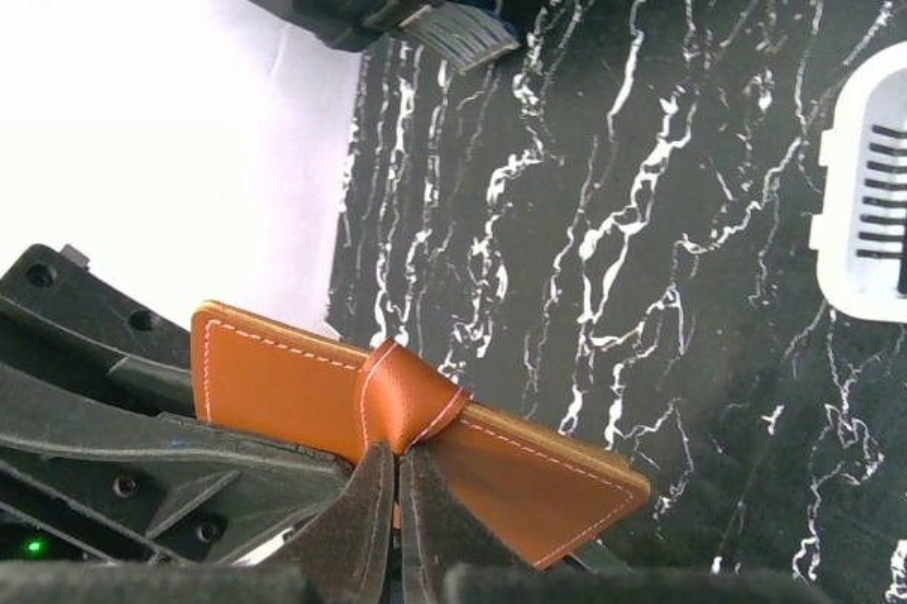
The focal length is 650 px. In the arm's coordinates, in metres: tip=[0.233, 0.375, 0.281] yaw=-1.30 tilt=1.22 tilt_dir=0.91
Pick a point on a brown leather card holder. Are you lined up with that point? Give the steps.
Brown leather card holder: pixel (292, 386)
Going straight down, the gripper lands at: (898, 398)
Offset right in the picture ≈ -0.012 m
Offset up in the picture ≈ 0.016 m
Picture right, in the arm's axes = (cos(yaw), sin(yaw)) = (cos(-1.30), sin(-1.30)) = (0.267, -0.964)
Picture up, in the arm's axes = (-sin(yaw), cos(yaw)) = (0.964, 0.267)
Move = offset right · picture right + offset up · picture up = -0.012 · (0.267, -0.964) + 0.016 · (0.964, 0.267) = (0.012, 0.016) m
New position = tip + move = (0.233, 0.375) + (0.012, 0.016) = (0.245, 0.391) m
Distance to move = √(0.012² + 0.016²) = 0.02000 m
Lined up (within 0.02 m)? 0.02000 ≥ 0.02, so no
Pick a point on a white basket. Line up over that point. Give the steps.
White basket: pixel (867, 143)
Going straight down, the gripper lands at: (898, 398)
Offset right in the picture ≈ 0.002 m
Offset up in the picture ≈ 0.108 m
Picture right, in the arm's axes = (cos(yaw), sin(yaw)) = (cos(-1.30), sin(-1.30)) = (0.267, -0.964)
Picture up, in the arm's axes = (-sin(yaw), cos(yaw)) = (0.964, 0.267)
Move = offset right · picture right + offset up · picture up = 0.002 · (0.267, -0.964) + 0.108 · (0.964, 0.267) = (0.105, 0.027) m
New position = tip + move = (0.233, 0.375) + (0.105, 0.027) = (0.338, 0.402) m
Distance to move = √(0.105² + 0.027²) = 0.108 m
Lined up already (within 0.02 m)? 0.108 ≥ 0.02, so no
